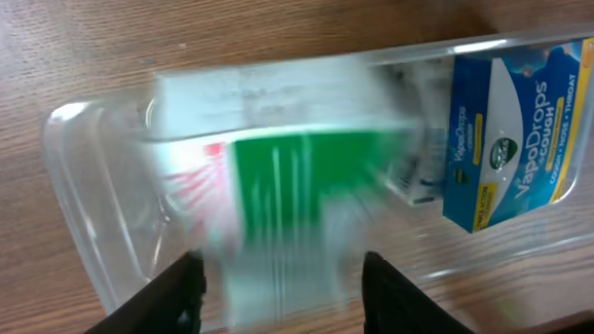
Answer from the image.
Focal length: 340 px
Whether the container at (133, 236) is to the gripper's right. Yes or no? no
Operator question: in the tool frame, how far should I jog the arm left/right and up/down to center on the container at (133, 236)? left 0.119 meters, down 0.103 meters
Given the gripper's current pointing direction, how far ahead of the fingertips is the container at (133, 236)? about 0.132 meters
